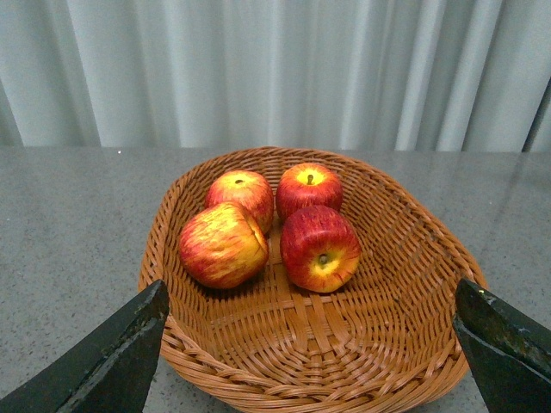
* **the wicker basket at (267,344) depth from viewpoint:** 25 cm
* **lateral and vertical TCP move to the wicker basket:** Left 1 cm, then down 14 cm
